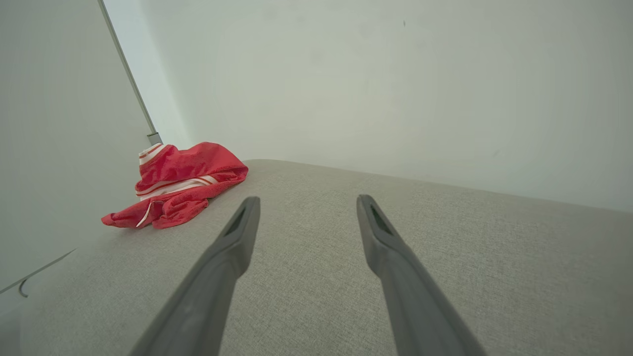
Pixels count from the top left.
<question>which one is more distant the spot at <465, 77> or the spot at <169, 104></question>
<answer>the spot at <169, 104></answer>
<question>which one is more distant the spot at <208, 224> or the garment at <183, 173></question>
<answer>the garment at <183, 173></answer>
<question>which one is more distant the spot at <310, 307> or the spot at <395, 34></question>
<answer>the spot at <395, 34></answer>
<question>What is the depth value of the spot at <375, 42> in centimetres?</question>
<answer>~49.7cm</answer>
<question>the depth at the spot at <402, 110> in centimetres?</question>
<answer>~52.9cm</answer>
